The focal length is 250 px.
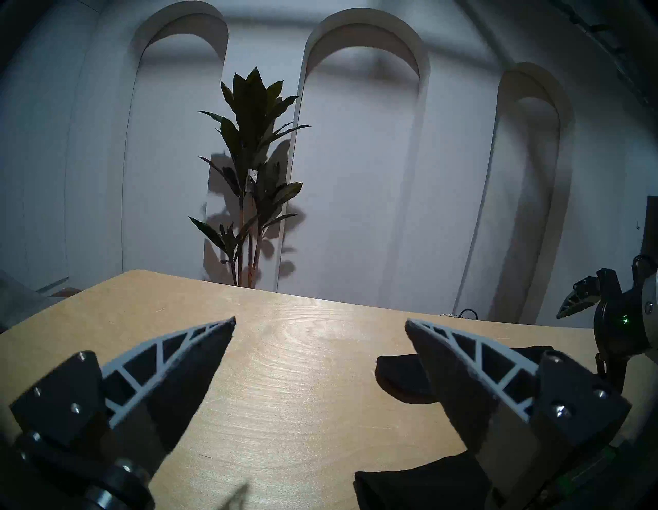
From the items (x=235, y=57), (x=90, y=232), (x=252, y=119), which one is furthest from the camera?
(x=90, y=232)

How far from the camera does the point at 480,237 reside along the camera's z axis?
1.83 meters

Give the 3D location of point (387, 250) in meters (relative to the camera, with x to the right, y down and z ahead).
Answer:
(0.468, -0.021, 1.839)

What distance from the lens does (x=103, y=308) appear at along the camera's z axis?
12.72 inches

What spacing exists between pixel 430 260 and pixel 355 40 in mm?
1606

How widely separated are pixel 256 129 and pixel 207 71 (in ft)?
2.70

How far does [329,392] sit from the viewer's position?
0.26 m

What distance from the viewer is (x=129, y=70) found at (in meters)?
1.43

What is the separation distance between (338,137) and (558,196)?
5.857 feet

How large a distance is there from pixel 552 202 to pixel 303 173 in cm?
200.4

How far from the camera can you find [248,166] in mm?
1327

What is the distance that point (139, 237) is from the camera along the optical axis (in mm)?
1803

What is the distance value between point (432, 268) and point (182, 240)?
71.97 inches

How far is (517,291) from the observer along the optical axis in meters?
1.92

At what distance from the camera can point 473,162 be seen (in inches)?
60.37

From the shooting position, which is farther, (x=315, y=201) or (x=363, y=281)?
(x=363, y=281)

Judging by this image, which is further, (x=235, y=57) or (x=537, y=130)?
(x=537, y=130)

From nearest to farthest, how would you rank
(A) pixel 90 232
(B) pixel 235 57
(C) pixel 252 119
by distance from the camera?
(C) pixel 252 119 < (B) pixel 235 57 < (A) pixel 90 232

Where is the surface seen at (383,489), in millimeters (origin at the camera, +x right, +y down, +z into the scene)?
(39, 157, 140)

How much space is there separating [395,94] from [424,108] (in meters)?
0.26

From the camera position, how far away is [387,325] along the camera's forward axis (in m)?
0.42

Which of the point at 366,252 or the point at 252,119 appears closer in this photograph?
the point at 252,119

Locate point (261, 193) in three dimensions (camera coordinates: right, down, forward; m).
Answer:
(-0.373, -0.356, 1.455)
